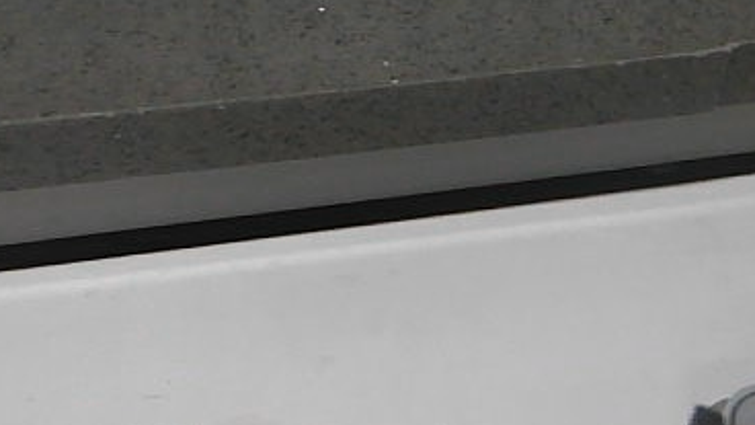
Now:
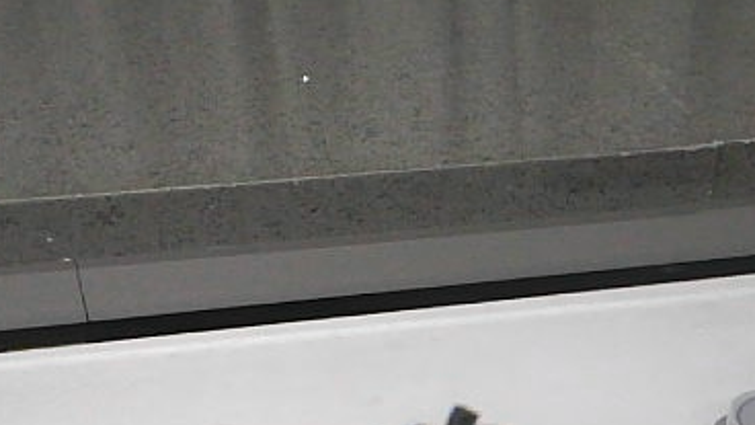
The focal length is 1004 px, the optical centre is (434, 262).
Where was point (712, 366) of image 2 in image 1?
[702, 312]
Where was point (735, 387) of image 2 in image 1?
[729, 344]
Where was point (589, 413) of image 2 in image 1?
[564, 380]
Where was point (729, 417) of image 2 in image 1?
[722, 422]
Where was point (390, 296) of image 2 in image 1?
[340, 212]
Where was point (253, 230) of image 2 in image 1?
[172, 158]
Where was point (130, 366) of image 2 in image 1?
[39, 312]
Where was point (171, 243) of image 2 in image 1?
[73, 175]
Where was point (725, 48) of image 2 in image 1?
out of view
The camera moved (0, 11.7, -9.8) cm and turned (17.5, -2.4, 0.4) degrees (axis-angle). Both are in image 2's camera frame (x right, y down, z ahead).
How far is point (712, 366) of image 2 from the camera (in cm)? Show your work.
In image 1: (702, 312)
Lens distortion: small
Without the rotation = (702, 312) rotated by (-17.5, 2.4, -0.4) degrees = (769, 635)
Shift in y = 635 − 366 = 269 px
Pixels from centre = 635 − 262 = 373 px
Depth = (focal length × move down − pixels from centre × move ahead) / shift = (1004 × 11.7 − 373 × (-9.8)) / 269 = (11746.8 − (-3655.4)) / 269 = 15402.2 / 269 = 57.3 cm
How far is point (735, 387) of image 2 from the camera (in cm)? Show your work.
In image 1: (729, 344)
Lens distortion: small
Without the rotation = (729, 344) rotated by (-17.5, 2.4, -0.4) degrees = (802, 672)
Shift in y = 672 − 387 = 285 px
Pixels from centre = 672 − 262 = 410 px
Depth = (focal length × move down − pixels from centre × move ahead) / shift = (1004 × 11.7 − 410 × (-9.8)) / 285 = (11746.8 − (-4018)) / 285 = 15764.8 / 285 = 55.3 cm
